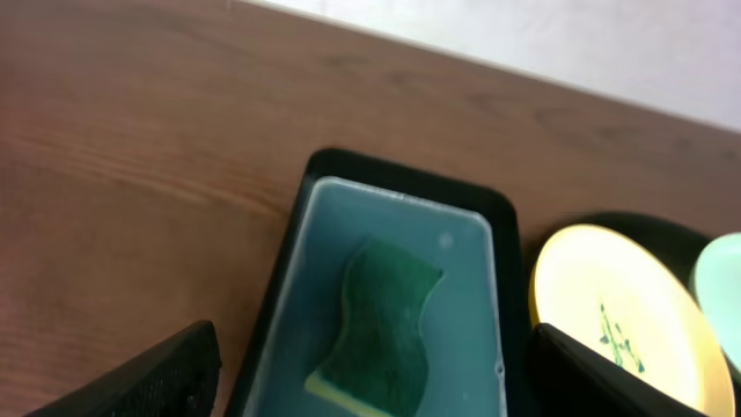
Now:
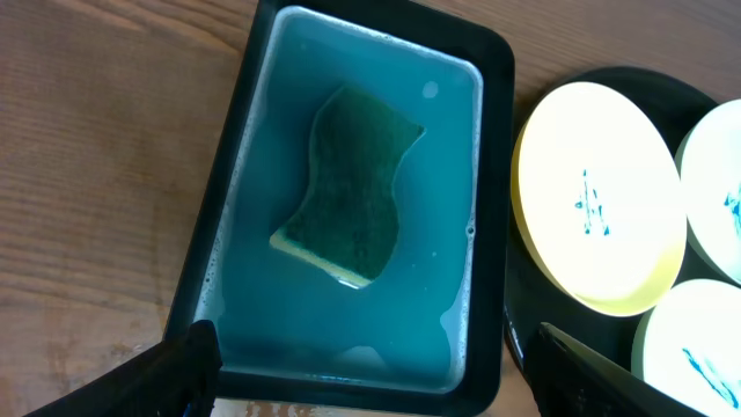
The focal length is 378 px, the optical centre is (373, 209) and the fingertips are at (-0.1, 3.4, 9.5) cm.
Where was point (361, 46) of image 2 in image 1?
[384, 207]
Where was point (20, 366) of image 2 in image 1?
out of view
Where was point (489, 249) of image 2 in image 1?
[521, 388]
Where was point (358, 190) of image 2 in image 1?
[388, 330]
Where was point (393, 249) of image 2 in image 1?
[425, 389]
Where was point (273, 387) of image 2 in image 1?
out of view
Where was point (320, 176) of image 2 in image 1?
[352, 318]
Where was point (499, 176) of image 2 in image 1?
[518, 311]
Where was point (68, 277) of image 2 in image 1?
out of view
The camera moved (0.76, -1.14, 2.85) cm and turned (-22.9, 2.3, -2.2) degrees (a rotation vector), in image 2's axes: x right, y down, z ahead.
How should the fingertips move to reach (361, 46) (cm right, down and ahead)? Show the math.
Match in image 1: (384, 207)
Lens distortion: small, but the point shifts too little to triangulate reliably
Estimated depth ≈ 28.8 cm
Right of the camera = (x − centre x) × depth / focal length = (361 − 373) × 28.8 / 378 = -0.9 cm
Down from the camera = (y − centre y) × depth / focal length = (46 − 209) × 28.8 / 378 = -12.4 cm
From the fingertips = (right, down, depth) − fingertips = (-0.9, -12.4, 28.8) − (-0.1, 3.4, 9.5) = (-0.8, -15.8, 19.3) cm
Would the fingertips close on that exact spot? no
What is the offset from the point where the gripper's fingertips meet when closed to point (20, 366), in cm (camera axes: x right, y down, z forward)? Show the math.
Match in image 1: out of view, so can't triangulate
Estimated depth ≈ 19.3 cm
Right of the camera ≈ -18.3 cm
Down from the camera ≈ 8.1 cm
From the fingertips = (right, down, depth) − fingertips = (-18.3, 8.1, 19.3) − (-0.1, 3.4, 9.5) = (-18.2, 4.7, 9.8) cm
Would the fingertips close on that exact spot? no
